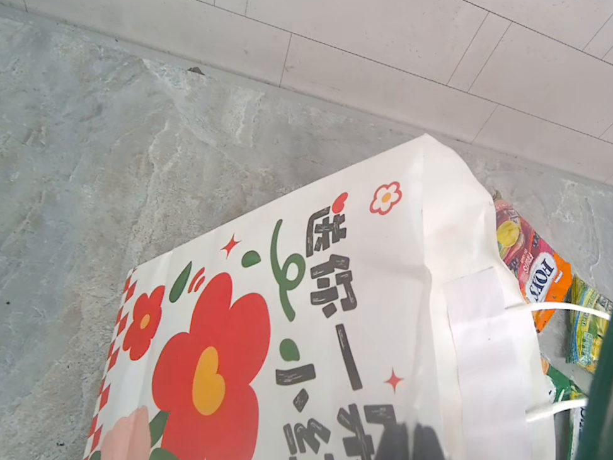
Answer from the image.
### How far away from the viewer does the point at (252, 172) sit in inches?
20.8 in.

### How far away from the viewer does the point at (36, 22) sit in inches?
22.2 in.

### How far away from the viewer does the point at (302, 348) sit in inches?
5.3 in.

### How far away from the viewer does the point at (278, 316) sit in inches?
5.9 in.

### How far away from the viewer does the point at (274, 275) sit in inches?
6.3 in.

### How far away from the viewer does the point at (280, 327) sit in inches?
5.8 in.

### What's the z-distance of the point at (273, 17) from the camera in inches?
22.0 in.

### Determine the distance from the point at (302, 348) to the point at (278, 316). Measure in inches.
0.7 in.

